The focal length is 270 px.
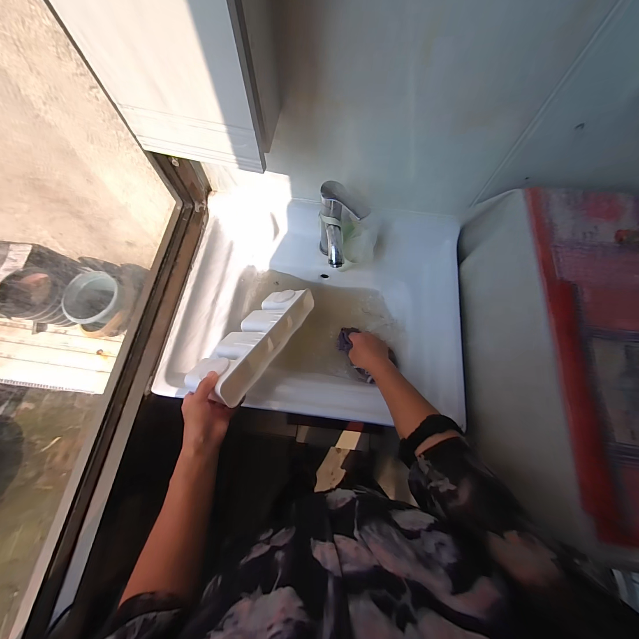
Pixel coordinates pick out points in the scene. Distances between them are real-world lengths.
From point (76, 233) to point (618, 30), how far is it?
143.6 centimetres

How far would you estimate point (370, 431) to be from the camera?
44.38 inches

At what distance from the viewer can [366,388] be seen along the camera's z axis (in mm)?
574

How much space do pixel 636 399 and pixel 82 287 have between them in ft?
5.01

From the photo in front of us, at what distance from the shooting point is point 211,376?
0.43 meters

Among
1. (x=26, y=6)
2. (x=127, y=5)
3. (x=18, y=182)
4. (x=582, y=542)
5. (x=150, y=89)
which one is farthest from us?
(x=18, y=182)

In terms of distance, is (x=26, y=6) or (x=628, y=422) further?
(x=26, y=6)

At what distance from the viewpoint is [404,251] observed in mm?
676

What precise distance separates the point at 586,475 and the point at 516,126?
519 millimetres

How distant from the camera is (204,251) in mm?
637

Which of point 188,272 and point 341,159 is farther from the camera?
point 188,272

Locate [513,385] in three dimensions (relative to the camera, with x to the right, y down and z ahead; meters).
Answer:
(0.320, 0.108, 0.442)

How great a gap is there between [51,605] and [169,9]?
0.79 meters

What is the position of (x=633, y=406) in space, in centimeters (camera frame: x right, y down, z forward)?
(39.6, 11.0, 33.8)

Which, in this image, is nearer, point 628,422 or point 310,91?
point 628,422

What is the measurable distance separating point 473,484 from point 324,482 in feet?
3.64

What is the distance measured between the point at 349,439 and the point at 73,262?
1472mm

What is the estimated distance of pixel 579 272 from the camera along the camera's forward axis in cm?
41.9

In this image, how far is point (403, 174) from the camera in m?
0.55

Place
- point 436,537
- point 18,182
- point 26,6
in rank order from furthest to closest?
point 18,182 > point 26,6 > point 436,537

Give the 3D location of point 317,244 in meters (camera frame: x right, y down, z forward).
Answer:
(-0.005, -0.190, 0.684)

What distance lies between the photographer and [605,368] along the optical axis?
35.5 cm

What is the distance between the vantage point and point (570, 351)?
36.5cm
